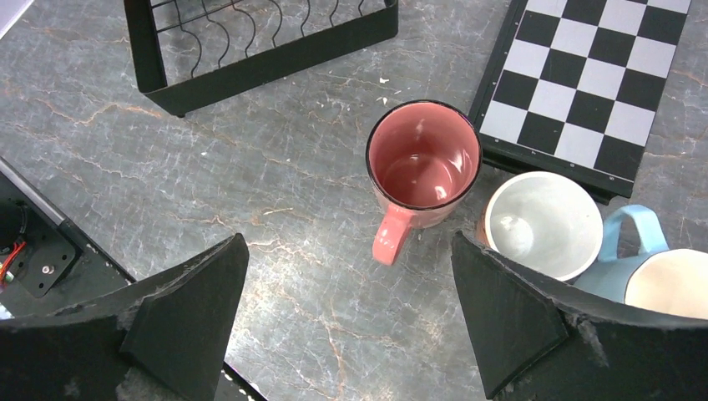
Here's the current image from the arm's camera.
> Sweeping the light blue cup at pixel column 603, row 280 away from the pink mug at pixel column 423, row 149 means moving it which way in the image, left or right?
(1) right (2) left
1
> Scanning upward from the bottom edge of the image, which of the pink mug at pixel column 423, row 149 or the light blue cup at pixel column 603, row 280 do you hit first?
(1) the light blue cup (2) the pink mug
1
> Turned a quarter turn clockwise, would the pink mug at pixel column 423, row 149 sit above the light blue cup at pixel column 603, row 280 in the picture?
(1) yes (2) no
1
